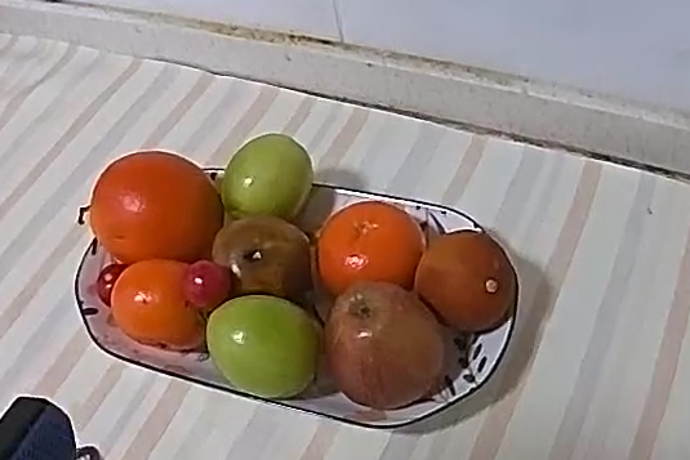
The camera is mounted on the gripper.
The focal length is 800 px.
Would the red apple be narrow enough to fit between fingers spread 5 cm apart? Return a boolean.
False
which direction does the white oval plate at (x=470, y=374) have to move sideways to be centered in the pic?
Left
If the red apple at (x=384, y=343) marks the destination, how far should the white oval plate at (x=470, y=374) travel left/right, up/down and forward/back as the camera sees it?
4.6 cm left / 2.4 cm up / 3.2 cm back
